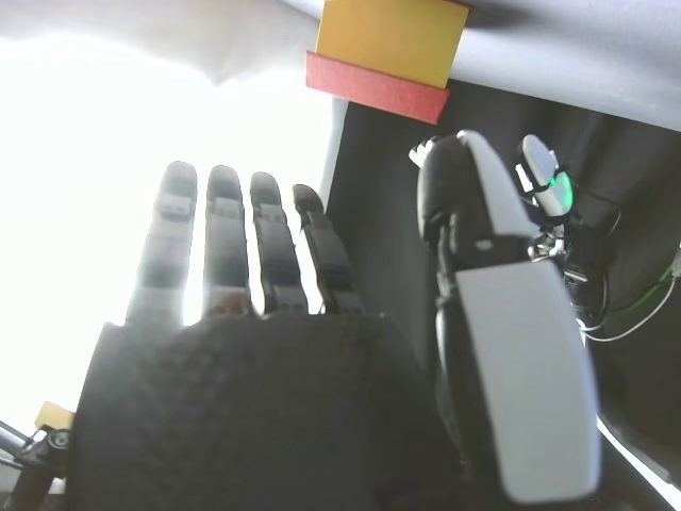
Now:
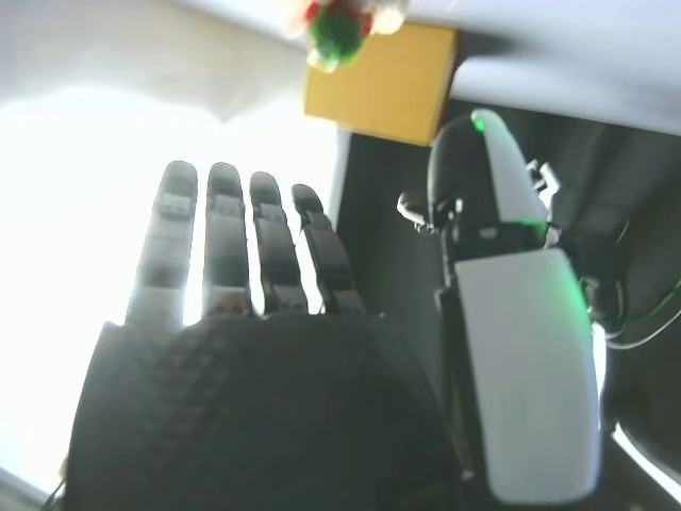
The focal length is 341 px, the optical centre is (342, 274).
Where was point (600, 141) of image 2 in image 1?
[597, 130]
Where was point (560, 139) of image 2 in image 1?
[557, 127]
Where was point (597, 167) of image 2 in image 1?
[592, 157]
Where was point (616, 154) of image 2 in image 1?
[611, 146]
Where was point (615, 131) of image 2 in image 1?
[612, 122]
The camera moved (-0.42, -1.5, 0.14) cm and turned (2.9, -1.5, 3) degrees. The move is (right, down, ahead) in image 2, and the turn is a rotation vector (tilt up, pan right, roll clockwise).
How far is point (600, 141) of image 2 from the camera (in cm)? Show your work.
Match in image 1: (597, 130)
Lens distortion: too large to triangulate
Depth by eye ≈ 71.0 cm
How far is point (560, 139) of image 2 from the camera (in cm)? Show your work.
Match in image 1: (557, 127)
Lens distortion: too large to triangulate
Depth by eye ≈ 75.5 cm
